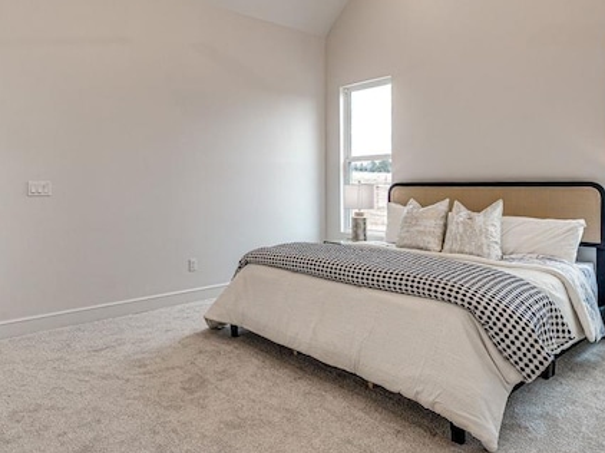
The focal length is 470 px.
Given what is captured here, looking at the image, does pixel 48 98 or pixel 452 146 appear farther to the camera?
pixel 452 146

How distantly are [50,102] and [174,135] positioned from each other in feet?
3.55

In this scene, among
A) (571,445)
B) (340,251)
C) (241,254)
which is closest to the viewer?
(571,445)

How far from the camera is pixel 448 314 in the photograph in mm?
2295

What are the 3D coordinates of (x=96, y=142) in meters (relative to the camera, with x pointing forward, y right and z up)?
(3.93, -1.75, 0.72)

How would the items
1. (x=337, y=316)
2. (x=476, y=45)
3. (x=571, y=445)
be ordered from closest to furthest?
(x=571, y=445) < (x=337, y=316) < (x=476, y=45)

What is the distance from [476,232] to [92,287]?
3.15 m

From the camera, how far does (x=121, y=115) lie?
4.04m

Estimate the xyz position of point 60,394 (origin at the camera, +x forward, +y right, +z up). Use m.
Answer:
(2.65, -1.33, -0.92)

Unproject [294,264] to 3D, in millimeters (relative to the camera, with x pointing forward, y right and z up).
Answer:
(3179, -55, -246)

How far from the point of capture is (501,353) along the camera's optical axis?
2209 mm

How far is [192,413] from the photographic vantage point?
96.3 inches

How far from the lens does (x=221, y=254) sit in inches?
191

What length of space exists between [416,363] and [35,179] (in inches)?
123

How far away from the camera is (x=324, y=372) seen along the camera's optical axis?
117 inches

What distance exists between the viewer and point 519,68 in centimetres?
391

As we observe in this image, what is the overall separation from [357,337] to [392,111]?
9.74 feet

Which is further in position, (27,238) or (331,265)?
(27,238)

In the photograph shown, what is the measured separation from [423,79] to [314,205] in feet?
6.32

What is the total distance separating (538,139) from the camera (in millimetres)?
3864

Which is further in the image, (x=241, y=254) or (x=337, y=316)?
(x=241, y=254)

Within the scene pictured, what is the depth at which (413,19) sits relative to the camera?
4.60 m

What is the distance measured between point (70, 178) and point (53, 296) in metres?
0.96
